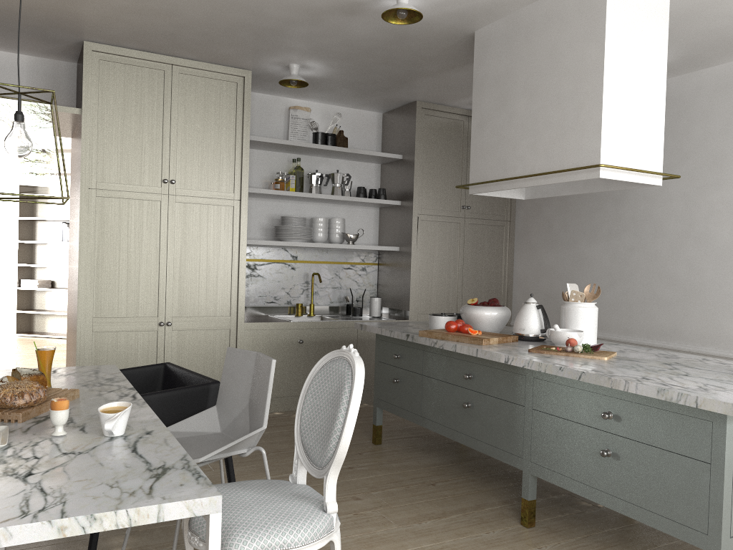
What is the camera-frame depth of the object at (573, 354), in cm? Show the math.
Edges: (529, 348), (615, 356)
Real span across the line of sight ≈ 37.4 cm
Span in pixels = √((615 - 529)² + (356 - 348)²) = 86 px
Focal length ≈ 630 px
Distance = focal length × real span / span in pixels = 630 × 37.4 / 86 = 274.0 cm
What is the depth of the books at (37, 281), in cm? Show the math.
Edges: (20, 281), (50, 281)
Real span across the line of sight ≈ 39.1 cm
Span in pixels = 50 - 20 = 30 px
Distance = focal length × real span / span in pixels = 630 × 39.1 / 30 = 821.1 cm
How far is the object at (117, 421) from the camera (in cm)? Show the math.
Edges: (114, 401), (114, 436)
Real span across the line of sight ≈ 9.7 cm
Span in pixels = 436 - 401 = 35 px
Distance = focal length × real span / span in pixels = 630 × 9.7 / 35 = 174.6 cm
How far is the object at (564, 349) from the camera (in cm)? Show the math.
Edges: (537, 348), (592, 348)
Real span across the line of sight ≈ 23.8 cm
Span in pixels = 592 - 537 = 55 px
Distance = focal length × real span / span in pixels = 630 × 23.8 / 55 = 272.6 cm
